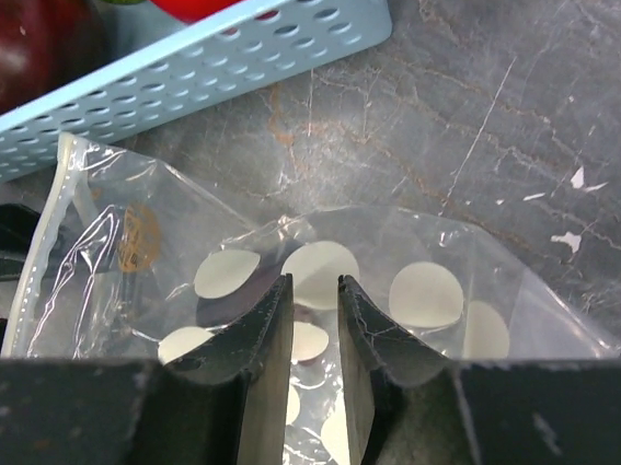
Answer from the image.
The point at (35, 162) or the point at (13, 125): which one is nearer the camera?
The point at (13, 125)
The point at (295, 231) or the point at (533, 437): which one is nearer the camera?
The point at (533, 437)
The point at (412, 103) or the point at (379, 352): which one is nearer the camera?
The point at (379, 352)
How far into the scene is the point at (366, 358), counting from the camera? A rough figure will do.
Roughly 79 mm
